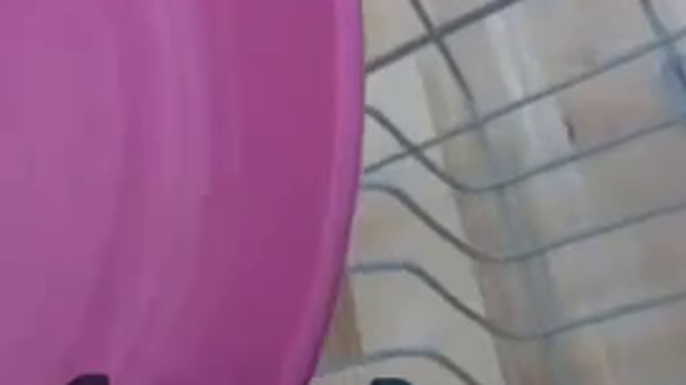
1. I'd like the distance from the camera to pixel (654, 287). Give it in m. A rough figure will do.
0.28m
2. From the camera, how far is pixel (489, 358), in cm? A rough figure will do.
29cm
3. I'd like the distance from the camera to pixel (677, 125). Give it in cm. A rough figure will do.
30cm
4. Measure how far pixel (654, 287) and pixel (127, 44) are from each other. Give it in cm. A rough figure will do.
20cm
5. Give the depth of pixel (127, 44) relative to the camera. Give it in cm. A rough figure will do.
13cm
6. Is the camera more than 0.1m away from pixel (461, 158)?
yes
